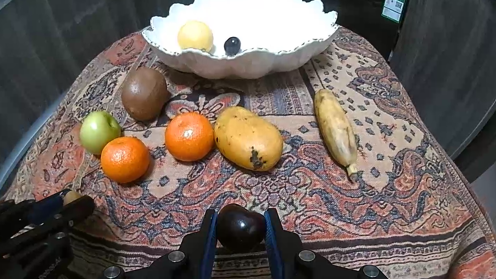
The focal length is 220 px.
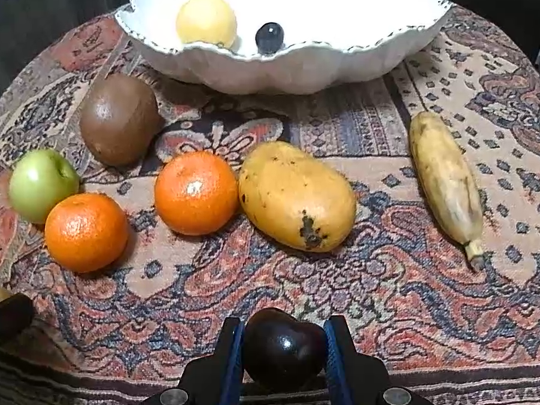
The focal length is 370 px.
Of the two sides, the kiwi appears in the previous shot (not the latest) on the left.
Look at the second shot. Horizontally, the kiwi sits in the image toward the left.
